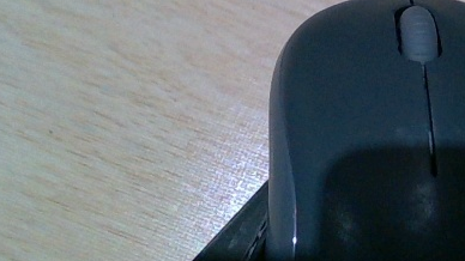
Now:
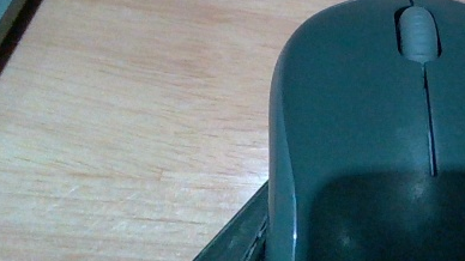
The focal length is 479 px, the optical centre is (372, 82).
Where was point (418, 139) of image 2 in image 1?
moved
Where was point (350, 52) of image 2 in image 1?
moved
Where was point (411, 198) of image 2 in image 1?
moved
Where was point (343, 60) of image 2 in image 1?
moved
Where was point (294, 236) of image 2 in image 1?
moved
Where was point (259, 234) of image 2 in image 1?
on the gripper
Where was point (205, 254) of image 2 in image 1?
on the gripper
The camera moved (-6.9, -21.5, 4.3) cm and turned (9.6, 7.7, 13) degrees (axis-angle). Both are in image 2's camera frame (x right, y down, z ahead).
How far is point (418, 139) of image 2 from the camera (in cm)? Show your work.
Same point in image 1: it moved, so can't triangulate
Depth ≈ 7.9 cm
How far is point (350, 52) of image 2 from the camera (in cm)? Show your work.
Same point in image 1: it moved, so can't triangulate
Depth ≈ 9.1 cm
